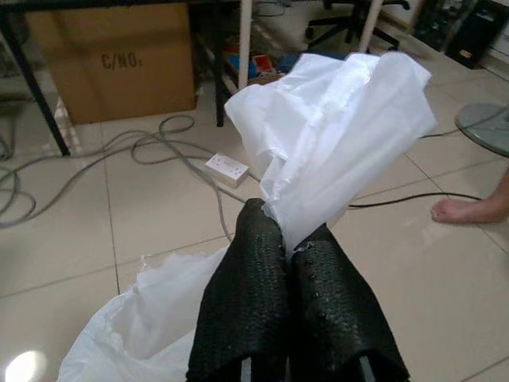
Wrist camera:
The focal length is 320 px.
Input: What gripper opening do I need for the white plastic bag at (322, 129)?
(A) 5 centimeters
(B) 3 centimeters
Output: A
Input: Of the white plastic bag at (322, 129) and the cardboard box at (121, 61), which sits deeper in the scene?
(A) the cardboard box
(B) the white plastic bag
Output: A
